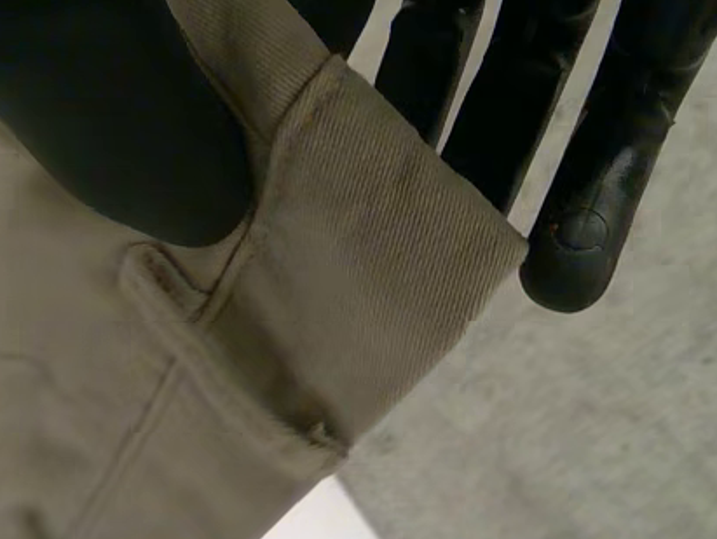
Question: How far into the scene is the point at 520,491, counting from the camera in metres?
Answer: The camera is 0.673m from the point at 520,491.

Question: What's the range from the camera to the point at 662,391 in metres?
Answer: Somewhere near 0.627m.

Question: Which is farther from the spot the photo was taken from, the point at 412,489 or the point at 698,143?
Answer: The point at 412,489, I'd say.

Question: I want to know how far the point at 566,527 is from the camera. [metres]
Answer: It's about 0.655m away.

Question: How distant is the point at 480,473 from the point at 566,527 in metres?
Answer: Roughly 0.094m.

